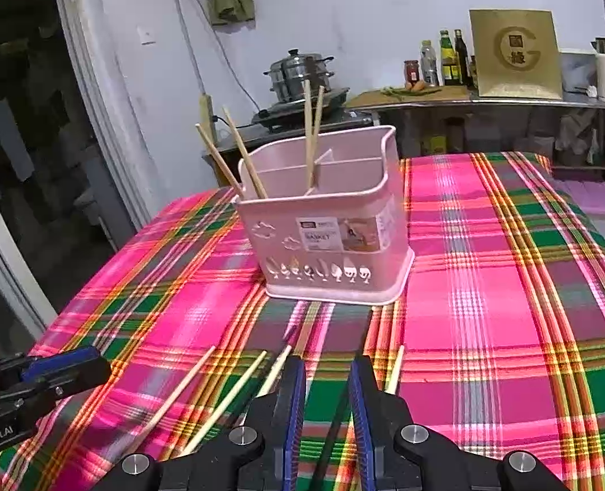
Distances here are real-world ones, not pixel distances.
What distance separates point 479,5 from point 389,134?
143.5 cm

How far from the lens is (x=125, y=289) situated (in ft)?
1.619

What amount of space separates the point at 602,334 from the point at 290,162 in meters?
0.348

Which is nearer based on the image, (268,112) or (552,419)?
(552,419)

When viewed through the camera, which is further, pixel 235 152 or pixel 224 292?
pixel 235 152

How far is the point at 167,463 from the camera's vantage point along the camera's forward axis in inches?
2.61

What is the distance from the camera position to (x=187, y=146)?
1.379m

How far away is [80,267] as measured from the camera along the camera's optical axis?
259.6cm

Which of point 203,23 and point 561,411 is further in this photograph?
point 203,23

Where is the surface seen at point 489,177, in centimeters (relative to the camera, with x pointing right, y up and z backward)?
(28.7, 11.2, -48.7)

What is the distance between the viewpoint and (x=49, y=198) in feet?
8.510

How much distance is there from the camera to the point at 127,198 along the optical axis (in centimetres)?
135.8

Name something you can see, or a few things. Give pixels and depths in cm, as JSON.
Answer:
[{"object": "dark chopstick", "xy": [330, 439], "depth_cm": 20.9}]

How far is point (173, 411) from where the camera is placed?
26.3 centimetres

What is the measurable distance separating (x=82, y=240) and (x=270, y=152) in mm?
3245

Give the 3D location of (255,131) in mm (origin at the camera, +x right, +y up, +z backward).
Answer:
(-209, 502, -1480)

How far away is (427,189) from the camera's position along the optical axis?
50.1 cm

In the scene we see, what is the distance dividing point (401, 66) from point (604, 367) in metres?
1.561
